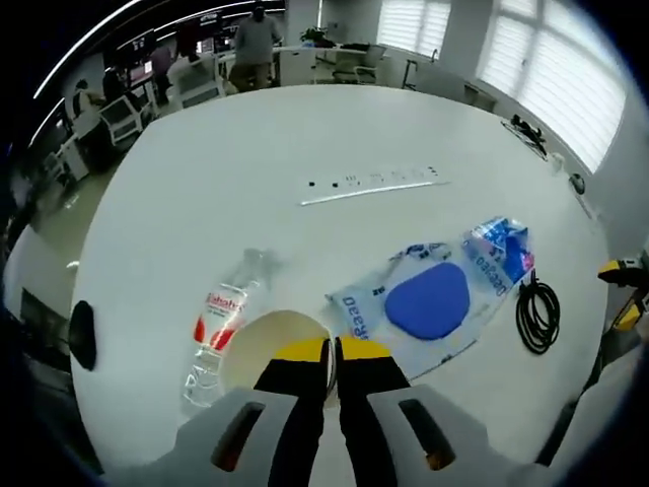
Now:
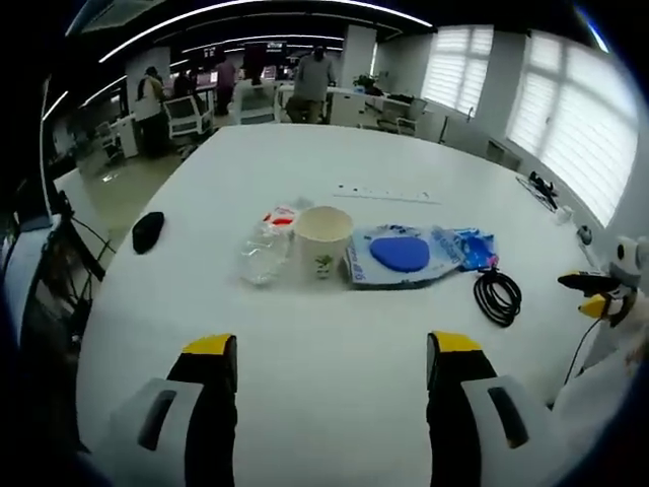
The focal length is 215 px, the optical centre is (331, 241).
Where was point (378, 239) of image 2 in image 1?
[396, 288]
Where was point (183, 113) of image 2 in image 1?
[120, 116]
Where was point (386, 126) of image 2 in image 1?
[343, 77]
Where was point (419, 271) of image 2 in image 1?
[460, 326]
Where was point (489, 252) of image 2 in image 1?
[523, 250]
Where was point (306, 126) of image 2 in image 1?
[254, 94]
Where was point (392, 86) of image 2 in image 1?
[344, 36]
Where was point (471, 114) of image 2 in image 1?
[435, 56]
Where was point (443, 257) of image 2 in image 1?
[485, 288]
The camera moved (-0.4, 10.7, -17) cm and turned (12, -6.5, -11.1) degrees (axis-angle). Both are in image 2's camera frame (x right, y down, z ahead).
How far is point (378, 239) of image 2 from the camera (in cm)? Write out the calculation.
In image 1: (396, 288)
Lens distortion: small
Without the rotation = (396, 288) rotated by (-12, 6.5, 11.1) degrees = (414, 357)
Shift in y = 357 − 239 = 118 px
Pixels from centre = 357 − 241 = 116 px
Depth = (focal length × move down − pixels from centre × move ahead) / shift = (215 × 10.7 − 116 × (-17)) / 118 = (2300.5 − (-1972)) / 118 = 4272.5 / 118 = 36.2 cm
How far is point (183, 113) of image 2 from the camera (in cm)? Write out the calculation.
In image 1: (120, 116)
Lens distortion: too large to triangulate
Estimated depth ≈ 175.8 cm
